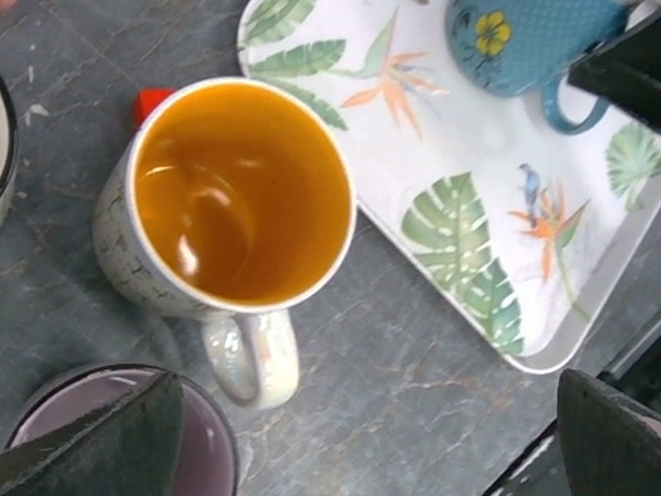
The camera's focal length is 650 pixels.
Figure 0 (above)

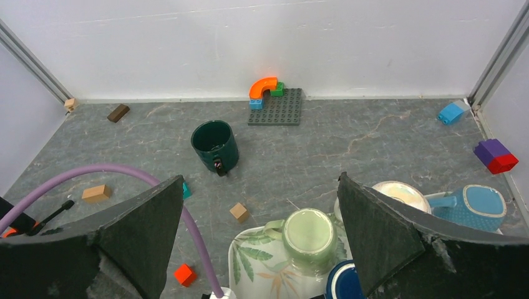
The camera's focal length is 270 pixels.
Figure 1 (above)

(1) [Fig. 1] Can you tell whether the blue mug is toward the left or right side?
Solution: Right
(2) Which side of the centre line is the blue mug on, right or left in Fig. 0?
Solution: Right
